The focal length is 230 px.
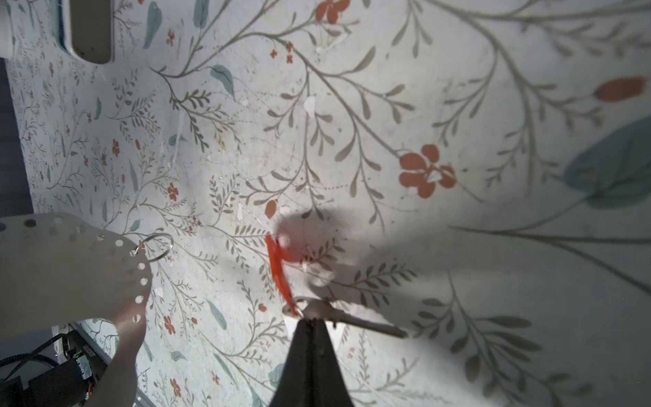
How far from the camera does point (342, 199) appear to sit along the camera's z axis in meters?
0.107

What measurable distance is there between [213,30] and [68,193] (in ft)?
1.209

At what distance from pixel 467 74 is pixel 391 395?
0.416 feet

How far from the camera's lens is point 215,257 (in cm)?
16.1

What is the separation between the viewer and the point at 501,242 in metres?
0.081

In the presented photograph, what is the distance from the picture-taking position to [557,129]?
0.233 feet

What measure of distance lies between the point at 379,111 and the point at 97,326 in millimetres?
480

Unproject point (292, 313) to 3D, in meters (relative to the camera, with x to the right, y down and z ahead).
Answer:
(-0.019, 0.058, 0.131)

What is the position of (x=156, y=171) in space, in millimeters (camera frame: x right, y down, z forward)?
(-141, -25, 184)

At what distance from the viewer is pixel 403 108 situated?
89mm

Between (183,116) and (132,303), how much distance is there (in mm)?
119

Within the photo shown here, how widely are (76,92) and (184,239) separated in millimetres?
240

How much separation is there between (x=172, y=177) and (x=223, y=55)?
97 mm

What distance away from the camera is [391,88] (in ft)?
0.296

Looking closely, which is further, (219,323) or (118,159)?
(118,159)

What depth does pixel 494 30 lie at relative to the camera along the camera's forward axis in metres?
0.074

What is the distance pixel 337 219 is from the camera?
0.361 ft

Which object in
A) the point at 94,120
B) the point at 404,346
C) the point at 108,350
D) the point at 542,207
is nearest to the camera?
the point at 542,207

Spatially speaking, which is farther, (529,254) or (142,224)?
(142,224)

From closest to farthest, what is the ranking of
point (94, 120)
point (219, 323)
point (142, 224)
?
point (219, 323) < point (142, 224) < point (94, 120)

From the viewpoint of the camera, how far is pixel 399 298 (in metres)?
0.101

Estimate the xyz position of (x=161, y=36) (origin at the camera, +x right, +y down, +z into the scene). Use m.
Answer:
(-0.116, -0.111, 0.156)
